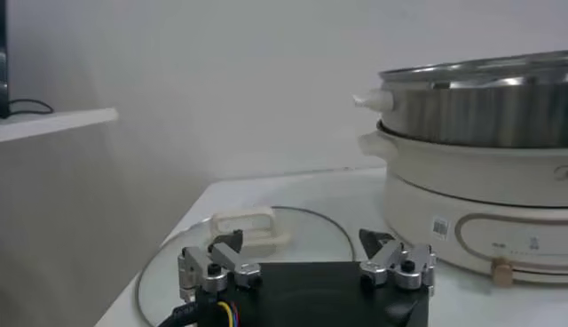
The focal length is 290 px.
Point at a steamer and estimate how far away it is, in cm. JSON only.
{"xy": [484, 170], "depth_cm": 28.0}
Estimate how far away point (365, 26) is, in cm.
60.6
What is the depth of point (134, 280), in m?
0.38
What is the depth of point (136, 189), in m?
0.75
